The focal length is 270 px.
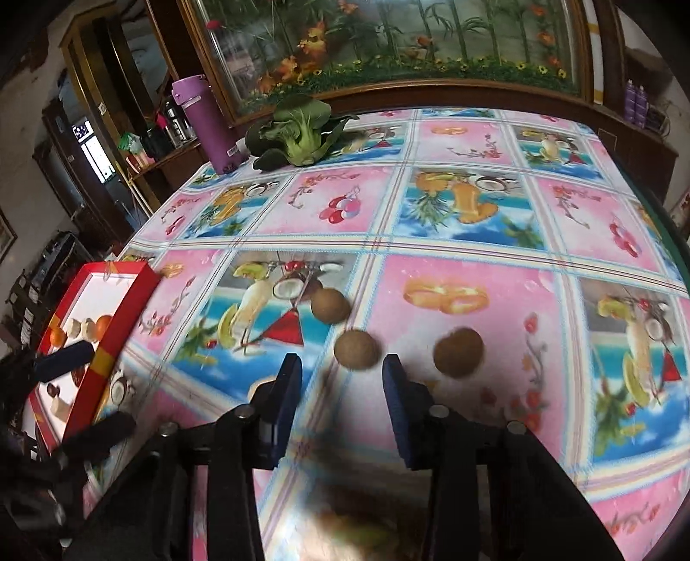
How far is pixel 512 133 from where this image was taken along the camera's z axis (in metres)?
0.27

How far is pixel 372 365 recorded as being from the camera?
0.14 metres

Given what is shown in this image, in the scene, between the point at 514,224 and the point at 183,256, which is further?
the point at 183,256

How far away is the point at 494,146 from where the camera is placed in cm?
26.2

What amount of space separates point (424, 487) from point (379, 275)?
13.0cm

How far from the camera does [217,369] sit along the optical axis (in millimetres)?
160

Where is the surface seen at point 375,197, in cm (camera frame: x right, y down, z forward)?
(3.2, -8.8, 23.7)

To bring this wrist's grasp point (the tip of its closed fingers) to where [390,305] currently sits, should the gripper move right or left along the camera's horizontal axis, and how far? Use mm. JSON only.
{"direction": "right", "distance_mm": 28}

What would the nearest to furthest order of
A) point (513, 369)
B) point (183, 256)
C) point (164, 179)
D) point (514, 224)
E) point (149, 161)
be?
1. point (513, 369)
2. point (514, 224)
3. point (183, 256)
4. point (149, 161)
5. point (164, 179)

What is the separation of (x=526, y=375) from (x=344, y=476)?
104mm

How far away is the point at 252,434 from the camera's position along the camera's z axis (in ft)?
0.23

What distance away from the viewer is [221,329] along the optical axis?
18.2cm

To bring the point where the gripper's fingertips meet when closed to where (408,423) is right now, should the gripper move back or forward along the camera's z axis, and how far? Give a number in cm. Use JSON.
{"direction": "back", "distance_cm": 5.7}

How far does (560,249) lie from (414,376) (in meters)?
0.15

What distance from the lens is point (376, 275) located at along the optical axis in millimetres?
176

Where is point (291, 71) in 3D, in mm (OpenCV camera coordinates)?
(-230, -999, 884)

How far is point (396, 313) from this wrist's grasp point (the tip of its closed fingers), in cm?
4.6

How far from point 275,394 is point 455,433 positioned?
0.204 feet

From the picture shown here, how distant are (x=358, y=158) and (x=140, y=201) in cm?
207.8

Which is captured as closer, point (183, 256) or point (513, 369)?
point (513, 369)

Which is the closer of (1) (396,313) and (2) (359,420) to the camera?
(2) (359,420)

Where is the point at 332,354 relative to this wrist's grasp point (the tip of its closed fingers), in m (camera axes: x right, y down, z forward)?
(-0.006, -0.001, 0.019)

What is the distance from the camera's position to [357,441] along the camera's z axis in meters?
0.11

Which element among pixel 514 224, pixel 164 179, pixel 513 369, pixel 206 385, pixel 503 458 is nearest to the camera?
pixel 503 458

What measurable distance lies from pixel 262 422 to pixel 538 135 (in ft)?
1.45

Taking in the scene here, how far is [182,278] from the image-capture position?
0.24 metres

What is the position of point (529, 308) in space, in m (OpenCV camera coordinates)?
(0.113, 0.010, 0.130)
